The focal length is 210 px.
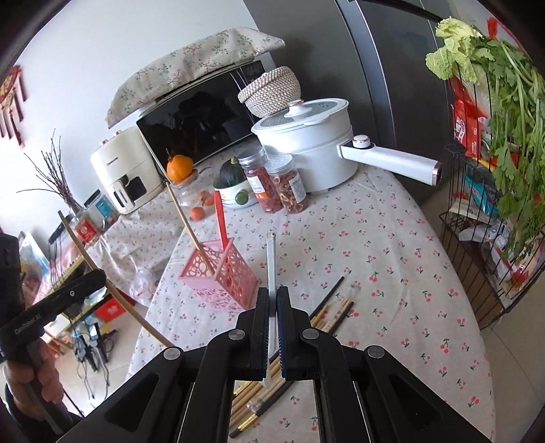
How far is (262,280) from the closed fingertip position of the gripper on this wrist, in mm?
234

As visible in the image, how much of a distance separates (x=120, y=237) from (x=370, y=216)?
0.829 m

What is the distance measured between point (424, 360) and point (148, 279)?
2.762ft

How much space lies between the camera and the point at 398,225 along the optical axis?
1.065 ft

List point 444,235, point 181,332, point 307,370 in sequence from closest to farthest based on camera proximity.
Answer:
point 307,370, point 181,332, point 444,235

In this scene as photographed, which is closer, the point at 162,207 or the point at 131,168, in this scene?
the point at 131,168

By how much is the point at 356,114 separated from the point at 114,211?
0.957 metres

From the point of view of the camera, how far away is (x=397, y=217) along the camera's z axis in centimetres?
33.7

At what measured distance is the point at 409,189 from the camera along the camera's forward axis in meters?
0.638

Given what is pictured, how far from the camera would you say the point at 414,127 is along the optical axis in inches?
18.79

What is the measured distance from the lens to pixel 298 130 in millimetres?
356

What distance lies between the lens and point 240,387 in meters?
0.227

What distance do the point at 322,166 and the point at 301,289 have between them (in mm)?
255

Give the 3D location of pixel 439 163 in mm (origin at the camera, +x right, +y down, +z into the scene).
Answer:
(262, -121, 239)

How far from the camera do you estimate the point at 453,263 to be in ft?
1.290

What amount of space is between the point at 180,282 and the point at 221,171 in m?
0.302

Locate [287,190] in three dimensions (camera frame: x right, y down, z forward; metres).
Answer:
(0.027, -0.099, 0.415)

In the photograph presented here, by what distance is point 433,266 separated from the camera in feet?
0.800

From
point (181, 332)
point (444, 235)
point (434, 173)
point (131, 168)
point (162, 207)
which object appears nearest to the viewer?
point (434, 173)

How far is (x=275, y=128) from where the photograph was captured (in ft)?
1.210

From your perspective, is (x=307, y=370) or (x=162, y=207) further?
(x=162, y=207)

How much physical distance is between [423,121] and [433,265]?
0.552 m

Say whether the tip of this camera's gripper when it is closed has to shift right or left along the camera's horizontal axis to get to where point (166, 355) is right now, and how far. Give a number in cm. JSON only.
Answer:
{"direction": "left", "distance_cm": 4.1}

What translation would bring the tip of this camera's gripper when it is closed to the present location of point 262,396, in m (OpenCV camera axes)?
(-0.016, 0.157, 0.079)

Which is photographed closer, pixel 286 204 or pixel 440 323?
pixel 440 323

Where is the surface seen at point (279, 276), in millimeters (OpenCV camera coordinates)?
(9, 61, 352)

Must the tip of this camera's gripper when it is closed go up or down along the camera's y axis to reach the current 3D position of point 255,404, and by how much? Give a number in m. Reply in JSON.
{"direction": "down", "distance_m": 0.170}
